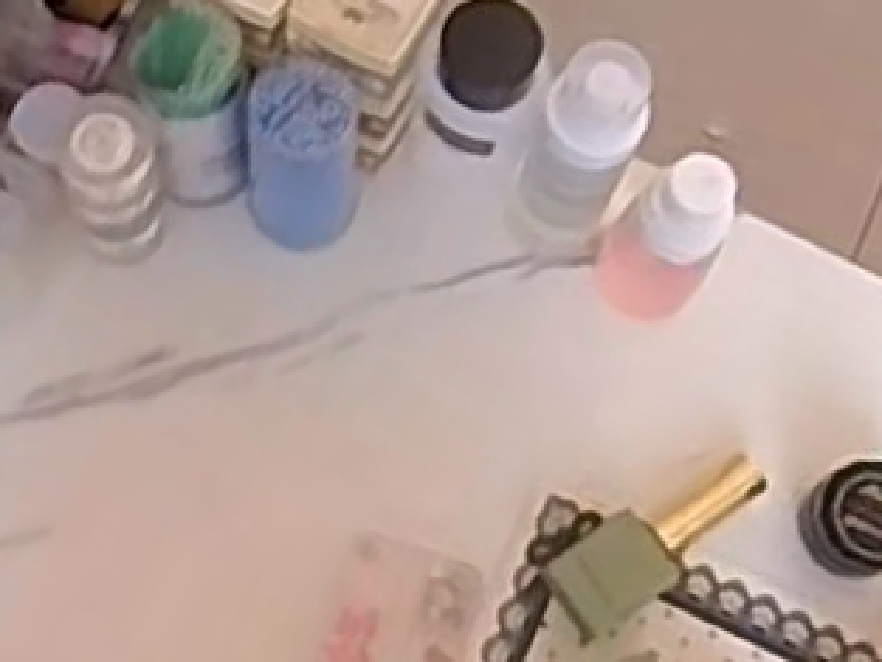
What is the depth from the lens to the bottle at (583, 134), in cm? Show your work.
Edge pixels: (627, 44), (533, 249)
Real size across the view: about 8.2 cm
Apparent size = sqrt((627 - 533)^2 + (249 - 44)^2) = 226 px
Focal length: about 1670 px
Depth = focal length * real size / apparent size = 1670 * 8.2 / 226 = 60.6 cm
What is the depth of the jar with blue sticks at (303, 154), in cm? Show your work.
Edge pixels: (300, 58), (303, 252)
Real size across the view: about 7.3 cm
Apparent size = sqrt((303 - 300)^2 + (252 - 58)^2) = 194 px
Depth = focal length * real size / apparent size = 1670 * 7.3 / 194 = 62.8 cm
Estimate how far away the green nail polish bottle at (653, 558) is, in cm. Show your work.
Edge pixels: (562, 613), (755, 463)
Real size across the view: about 9.0 cm
Apparent size = sqrt((755 - 562)^2 + (613 - 463)^2) = 244 px
Depth = focal length * real size / apparent size = 1670 * 9.0 / 244 = 61.6 cm
